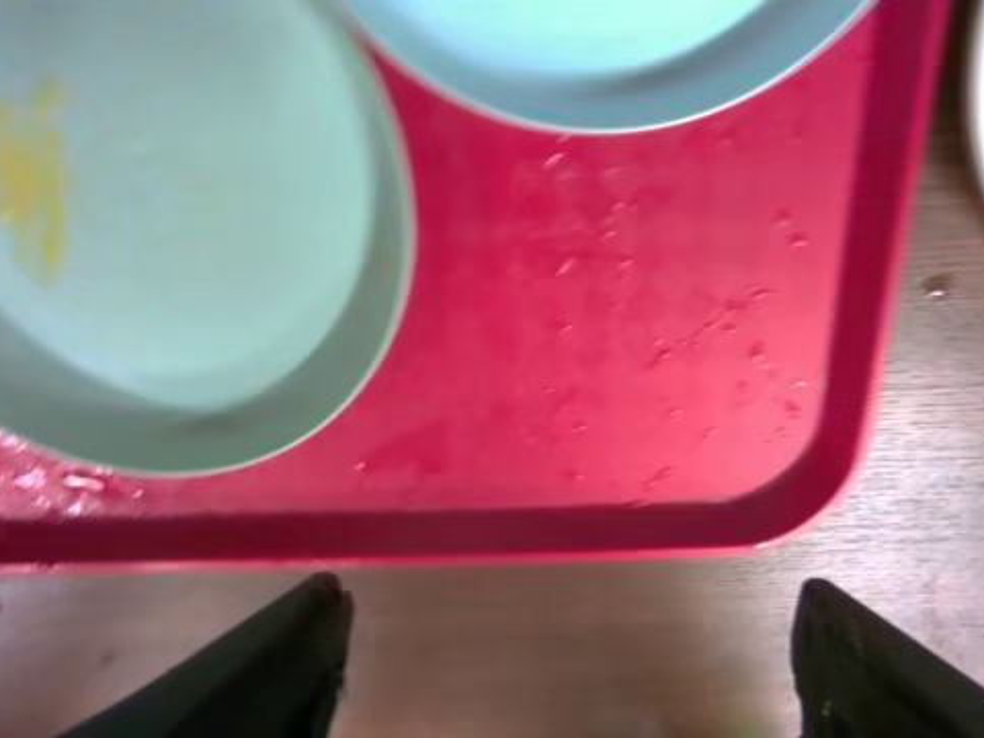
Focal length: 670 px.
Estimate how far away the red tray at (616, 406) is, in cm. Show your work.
True size ~ 17.3 cm
Opposite edges: (422, 88), (444, 561)
Size in the image = sqrt((444 - 422)**2 + (561 - 88)**2) = 474 px
Distance from the camera = focal length * true size / size in the image = 670 * 17.3 / 474 = 24.5 cm
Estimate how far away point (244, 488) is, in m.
0.262
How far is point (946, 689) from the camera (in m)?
0.062
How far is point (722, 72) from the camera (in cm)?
20.1
